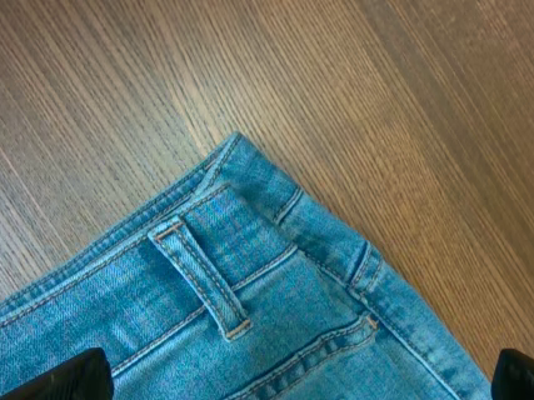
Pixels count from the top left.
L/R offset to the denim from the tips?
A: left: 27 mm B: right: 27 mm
B
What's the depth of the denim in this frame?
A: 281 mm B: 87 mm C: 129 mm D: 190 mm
D
